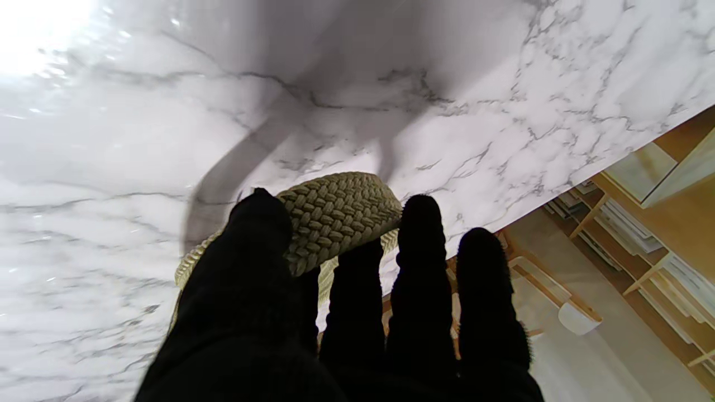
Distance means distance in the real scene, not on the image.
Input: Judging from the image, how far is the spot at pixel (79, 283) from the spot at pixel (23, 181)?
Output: around 3.4 inches
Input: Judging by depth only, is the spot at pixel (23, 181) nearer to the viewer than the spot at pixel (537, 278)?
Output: yes
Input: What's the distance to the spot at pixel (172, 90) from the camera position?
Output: around 4.2 inches
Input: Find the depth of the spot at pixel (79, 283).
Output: around 6.9 inches
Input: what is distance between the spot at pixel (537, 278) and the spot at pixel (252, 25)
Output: around 22.9 inches
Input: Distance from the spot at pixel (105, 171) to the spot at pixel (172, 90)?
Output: around 1.9 inches
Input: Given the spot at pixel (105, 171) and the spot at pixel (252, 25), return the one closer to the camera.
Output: the spot at pixel (252, 25)
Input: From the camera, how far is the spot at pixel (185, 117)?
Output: around 4.6 inches
